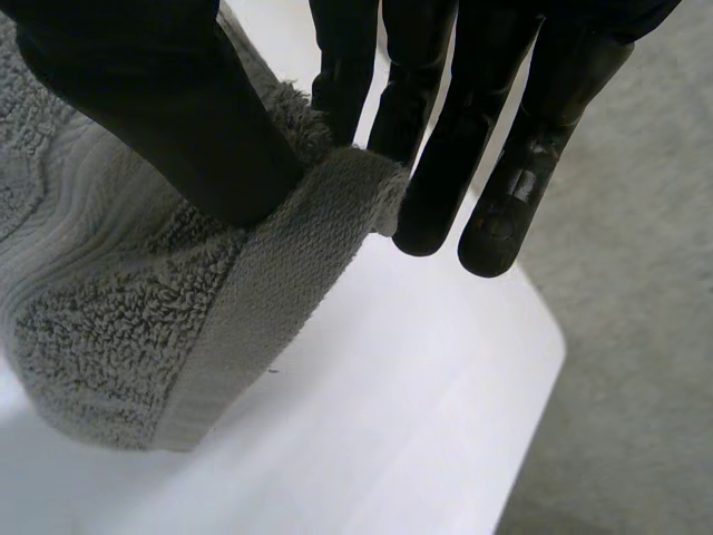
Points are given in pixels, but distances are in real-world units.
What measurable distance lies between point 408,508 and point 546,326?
417mm

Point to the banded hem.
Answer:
(291, 280)

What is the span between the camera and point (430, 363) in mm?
472

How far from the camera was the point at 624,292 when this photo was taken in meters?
0.64

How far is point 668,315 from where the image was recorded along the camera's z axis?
0.62m

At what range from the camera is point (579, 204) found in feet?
2.09

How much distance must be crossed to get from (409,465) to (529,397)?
0.818 ft

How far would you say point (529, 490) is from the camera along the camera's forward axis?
86.7cm

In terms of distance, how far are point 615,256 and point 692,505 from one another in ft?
1.40

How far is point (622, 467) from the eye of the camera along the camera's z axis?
0.74m

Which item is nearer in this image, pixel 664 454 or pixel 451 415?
pixel 451 415

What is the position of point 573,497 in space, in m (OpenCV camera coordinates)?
(0.412, 0.437, 0.812)

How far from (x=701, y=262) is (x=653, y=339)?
13.2cm

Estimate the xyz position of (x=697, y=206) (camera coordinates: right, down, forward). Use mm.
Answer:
(443, -73, 557)

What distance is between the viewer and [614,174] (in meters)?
0.60

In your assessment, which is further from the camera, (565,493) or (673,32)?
(565,493)

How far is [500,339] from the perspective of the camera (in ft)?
1.92

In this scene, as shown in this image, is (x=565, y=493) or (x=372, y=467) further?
(x=565, y=493)
